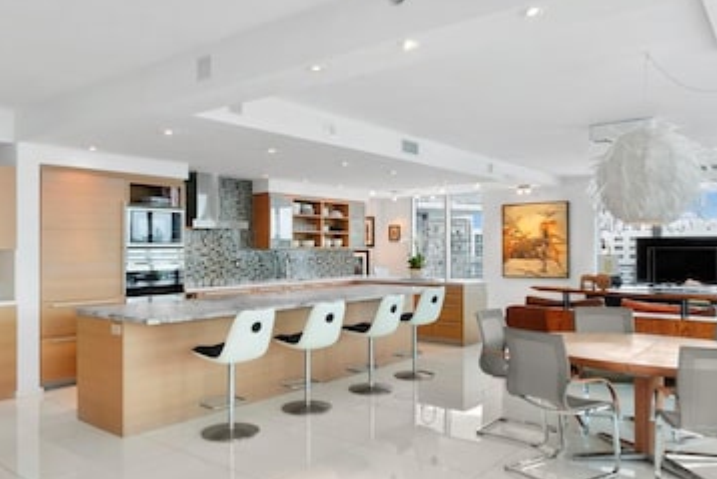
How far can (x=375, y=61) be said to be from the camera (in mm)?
3265

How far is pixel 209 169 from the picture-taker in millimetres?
7465

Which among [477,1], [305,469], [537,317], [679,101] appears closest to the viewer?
[477,1]

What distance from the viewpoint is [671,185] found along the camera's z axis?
394 centimetres

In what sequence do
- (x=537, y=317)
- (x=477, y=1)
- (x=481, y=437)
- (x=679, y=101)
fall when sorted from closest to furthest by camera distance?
(x=477, y=1)
(x=481, y=437)
(x=679, y=101)
(x=537, y=317)

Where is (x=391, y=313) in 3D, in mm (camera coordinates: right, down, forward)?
(306, 709, 5744)

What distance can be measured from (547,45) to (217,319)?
3.25 meters

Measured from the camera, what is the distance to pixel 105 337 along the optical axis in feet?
14.8

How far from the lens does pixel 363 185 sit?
9516 mm

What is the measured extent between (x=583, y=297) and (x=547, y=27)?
20.8ft

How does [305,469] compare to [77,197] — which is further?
[77,197]

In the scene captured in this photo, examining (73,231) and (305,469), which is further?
(73,231)

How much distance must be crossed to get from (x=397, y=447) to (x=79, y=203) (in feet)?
13.4

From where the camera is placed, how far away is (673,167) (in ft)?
12.8

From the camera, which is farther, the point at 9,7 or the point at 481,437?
the point at 481,437

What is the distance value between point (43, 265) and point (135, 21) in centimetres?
331

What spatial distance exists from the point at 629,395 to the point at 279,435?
3.52m

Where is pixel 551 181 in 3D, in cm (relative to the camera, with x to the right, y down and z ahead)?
(333, -100, 1055)

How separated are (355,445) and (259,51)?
2664 millimetres

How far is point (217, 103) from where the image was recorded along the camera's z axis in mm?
3968

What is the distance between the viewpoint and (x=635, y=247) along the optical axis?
30.8 ft

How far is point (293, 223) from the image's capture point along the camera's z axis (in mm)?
9191

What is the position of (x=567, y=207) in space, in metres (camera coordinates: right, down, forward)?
(3.64, -0.56, 10.65)
